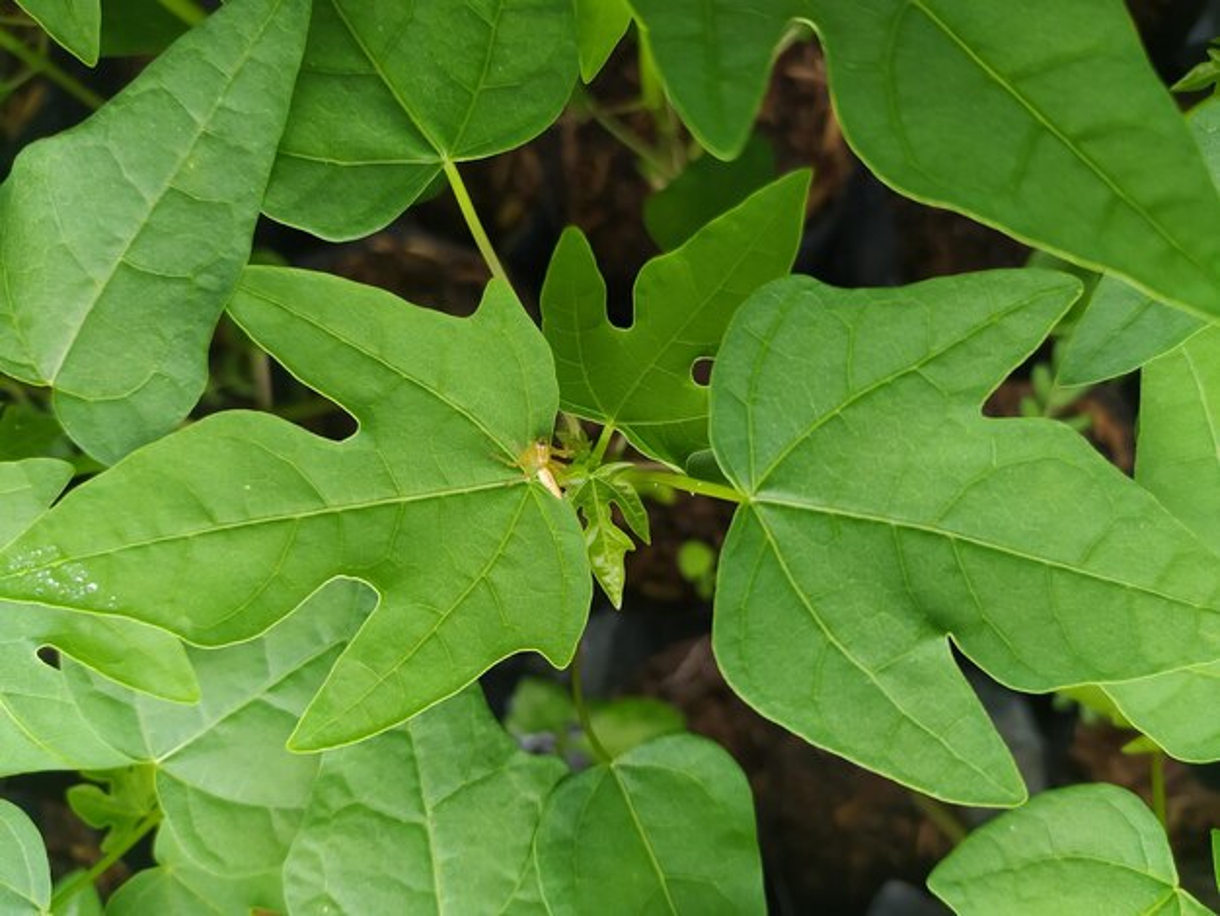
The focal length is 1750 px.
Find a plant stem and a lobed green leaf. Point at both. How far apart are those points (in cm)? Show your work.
Plant stem: at (474, 223), depth ≈ 27.4 cm
Lobed green leaf: at (663, 320), depth ≈ 26.4 cm
Difference across the image ≈ 3.3 cm
Depth difference = 27.4 − 26.4 = 1.0 cm
Total distance = √(difference across the image² + depth difference²) = √(3.3² + 1.0²) = 3.4 cm
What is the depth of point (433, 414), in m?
0.26
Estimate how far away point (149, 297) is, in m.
0.26
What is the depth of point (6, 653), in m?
0.28
